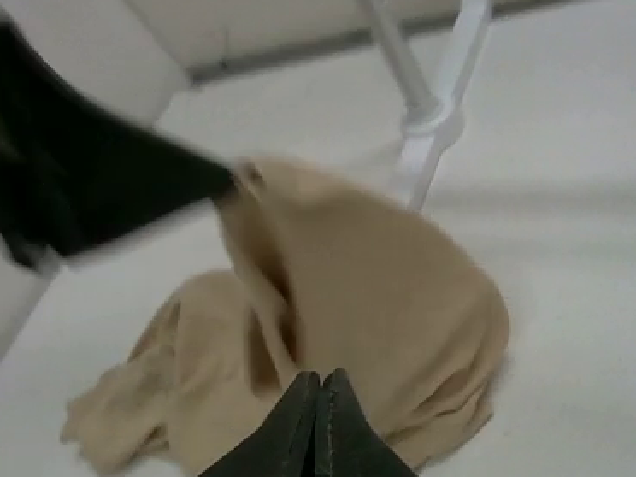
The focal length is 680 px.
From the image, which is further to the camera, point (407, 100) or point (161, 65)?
point (161, 65)

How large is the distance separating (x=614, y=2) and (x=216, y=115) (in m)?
0.49

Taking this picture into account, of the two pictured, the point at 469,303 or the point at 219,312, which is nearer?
the point at 469,303

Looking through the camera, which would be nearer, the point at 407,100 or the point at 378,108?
the point at 407,100

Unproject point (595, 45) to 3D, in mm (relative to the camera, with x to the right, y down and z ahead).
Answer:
(249, -172, 608)

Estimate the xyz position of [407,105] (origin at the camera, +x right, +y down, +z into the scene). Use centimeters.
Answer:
(8.3, -12.1, 63.0)

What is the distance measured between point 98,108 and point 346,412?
21.1 centimetres

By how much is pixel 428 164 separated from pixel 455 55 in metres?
0.14

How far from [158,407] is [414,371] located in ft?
0.87

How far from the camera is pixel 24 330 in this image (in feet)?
2.70

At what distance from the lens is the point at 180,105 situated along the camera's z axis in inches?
38.83

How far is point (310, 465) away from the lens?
0.09 metres

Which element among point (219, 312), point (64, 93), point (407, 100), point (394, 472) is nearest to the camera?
point (394, 472)

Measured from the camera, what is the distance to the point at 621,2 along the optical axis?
2.054ft

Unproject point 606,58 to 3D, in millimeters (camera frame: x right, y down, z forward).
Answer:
(250, -156, 589)

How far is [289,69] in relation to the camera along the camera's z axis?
0.88 metres

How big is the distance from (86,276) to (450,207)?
1.542ft

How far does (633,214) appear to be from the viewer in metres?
0.48

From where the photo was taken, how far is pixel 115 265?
80.4 cm

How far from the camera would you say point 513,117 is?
0.60m

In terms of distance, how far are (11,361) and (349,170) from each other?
462 mm

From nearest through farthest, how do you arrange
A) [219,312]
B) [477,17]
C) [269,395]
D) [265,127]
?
1. [269,395]
2. [219,312]
3. [477,17]
4. [265,127]

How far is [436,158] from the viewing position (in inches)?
23.97
